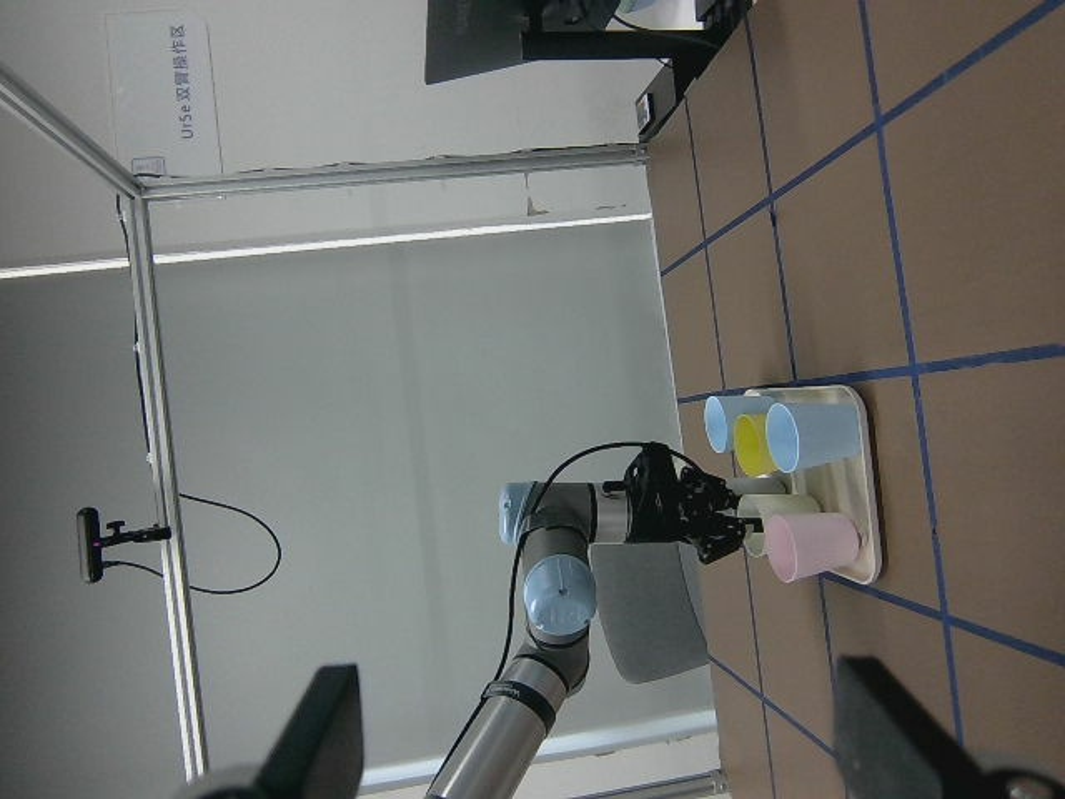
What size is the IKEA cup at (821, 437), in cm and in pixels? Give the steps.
Actual span ≈ 9.4 cm
Opposite edges: (767, 437), (859, 437)
Span in the image = 859 − 767 = 92 px
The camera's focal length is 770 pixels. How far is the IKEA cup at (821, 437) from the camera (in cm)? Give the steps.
Depth = focal length × actual span ÷ span in the image = 770 × 9.4 ÷ 92 = 78.7 cm
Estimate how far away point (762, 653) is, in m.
1.176
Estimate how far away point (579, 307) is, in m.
2.674
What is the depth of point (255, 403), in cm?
254.4
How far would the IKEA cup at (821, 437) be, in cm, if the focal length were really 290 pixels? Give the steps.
Depth = focal length × actual span ÷ span in the image = 290 × 9.4 ÷ 92 = 29.6 cm
